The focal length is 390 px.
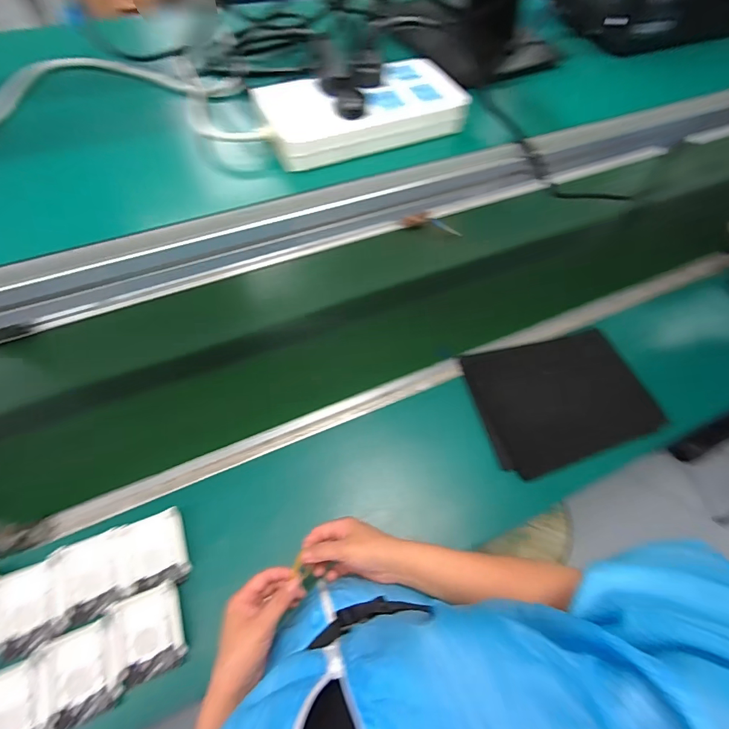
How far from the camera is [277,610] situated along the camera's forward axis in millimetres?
444

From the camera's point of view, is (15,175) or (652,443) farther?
(652,443)

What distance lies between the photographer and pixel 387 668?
0.869ft

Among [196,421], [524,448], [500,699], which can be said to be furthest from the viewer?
[196,421]

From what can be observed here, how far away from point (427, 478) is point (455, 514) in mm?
81

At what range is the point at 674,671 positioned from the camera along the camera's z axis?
0.624ft

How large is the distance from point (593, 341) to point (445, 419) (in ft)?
1.318

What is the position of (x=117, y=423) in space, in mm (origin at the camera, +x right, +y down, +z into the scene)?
(-586, 140, 937)

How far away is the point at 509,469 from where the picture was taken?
29.92 inches

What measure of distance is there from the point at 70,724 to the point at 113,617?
0.428ft

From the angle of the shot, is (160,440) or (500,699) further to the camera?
(160,440)

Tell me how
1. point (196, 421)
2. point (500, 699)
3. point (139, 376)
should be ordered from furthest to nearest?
1. point (196, 421)
2. point (139, 376)
3. point (500, 699)

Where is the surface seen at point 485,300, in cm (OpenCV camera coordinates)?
(39.5, -20.8, 128.7)

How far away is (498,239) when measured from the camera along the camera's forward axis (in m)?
1.232

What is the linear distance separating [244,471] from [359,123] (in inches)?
23.57

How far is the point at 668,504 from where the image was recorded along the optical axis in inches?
69.49

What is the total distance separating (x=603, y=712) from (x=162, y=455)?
1059 mm

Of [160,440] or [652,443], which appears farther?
[160,440]

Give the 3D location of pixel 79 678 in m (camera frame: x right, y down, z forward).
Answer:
(-0.403, 0.444, 0.556)

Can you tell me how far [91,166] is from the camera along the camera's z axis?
24.53 inches

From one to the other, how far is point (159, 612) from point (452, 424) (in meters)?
0.591

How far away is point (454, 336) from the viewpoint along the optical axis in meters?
1.342

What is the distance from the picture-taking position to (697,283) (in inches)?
43.46
